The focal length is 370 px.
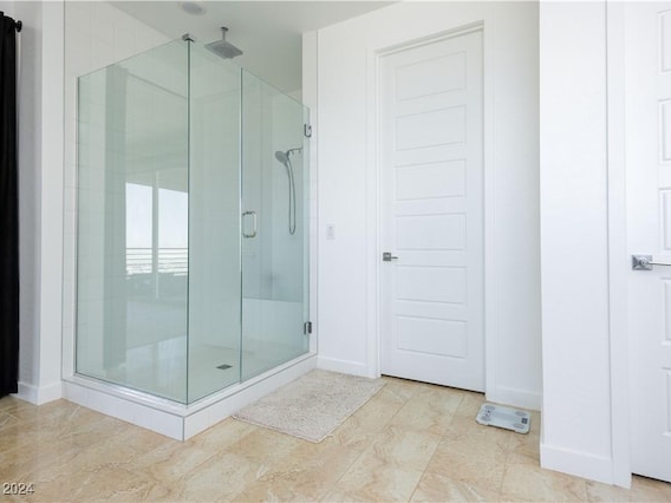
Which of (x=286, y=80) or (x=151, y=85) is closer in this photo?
(x=151, y=85)

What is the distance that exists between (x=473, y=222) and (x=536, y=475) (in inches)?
57.0

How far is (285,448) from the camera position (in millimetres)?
1768

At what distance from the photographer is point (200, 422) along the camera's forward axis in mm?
1925

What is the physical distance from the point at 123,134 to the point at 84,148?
10.8 inches

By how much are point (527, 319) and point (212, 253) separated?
1970mm

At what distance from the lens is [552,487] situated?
1460 mm

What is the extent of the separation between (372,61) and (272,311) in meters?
1.98

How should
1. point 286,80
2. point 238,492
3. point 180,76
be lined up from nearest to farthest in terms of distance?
1. point 238,492
2. point 180,76
3. point 286,80

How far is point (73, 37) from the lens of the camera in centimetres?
244

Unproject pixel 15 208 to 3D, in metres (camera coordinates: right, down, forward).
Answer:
(-1.97, -0.27, 2.33)

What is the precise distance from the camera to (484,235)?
2.33 meters

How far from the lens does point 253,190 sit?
8.39ft

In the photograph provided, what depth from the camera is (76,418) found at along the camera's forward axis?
2.07 m

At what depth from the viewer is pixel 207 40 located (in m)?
3.15

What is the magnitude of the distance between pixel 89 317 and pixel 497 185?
109 inches

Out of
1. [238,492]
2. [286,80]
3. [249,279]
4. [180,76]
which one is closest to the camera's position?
[238,492]

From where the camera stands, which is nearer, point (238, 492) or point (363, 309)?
point (238, 492)

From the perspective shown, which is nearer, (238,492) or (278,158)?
(238,492)

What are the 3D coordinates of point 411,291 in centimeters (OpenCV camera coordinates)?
(56, 29, 267)

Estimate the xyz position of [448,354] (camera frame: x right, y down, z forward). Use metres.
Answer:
(0.78, 0.71, 2.52)

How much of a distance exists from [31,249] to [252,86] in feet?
5.66

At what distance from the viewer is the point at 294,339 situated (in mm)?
2900
